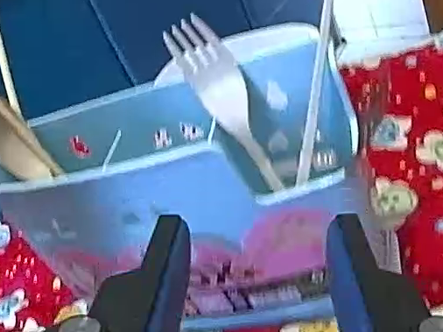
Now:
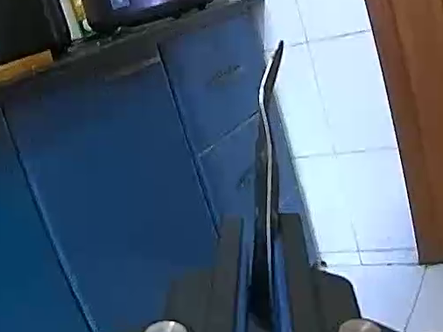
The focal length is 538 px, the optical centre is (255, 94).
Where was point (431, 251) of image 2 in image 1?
[438, 23]
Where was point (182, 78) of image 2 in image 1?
out of view
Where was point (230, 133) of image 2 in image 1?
out of view
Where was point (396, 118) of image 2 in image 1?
out of view
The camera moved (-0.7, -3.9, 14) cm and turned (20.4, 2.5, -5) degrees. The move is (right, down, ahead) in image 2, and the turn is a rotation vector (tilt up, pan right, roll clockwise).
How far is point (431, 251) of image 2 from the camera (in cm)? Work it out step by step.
In image 1: (438, 23)
Lens distortion: too large to triangulate
Depth by eye ≈ 131.5 cm
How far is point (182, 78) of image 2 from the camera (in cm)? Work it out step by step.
In image 1: out of view, so can't triangulate
Depth by eye ≈ 105.5 cm
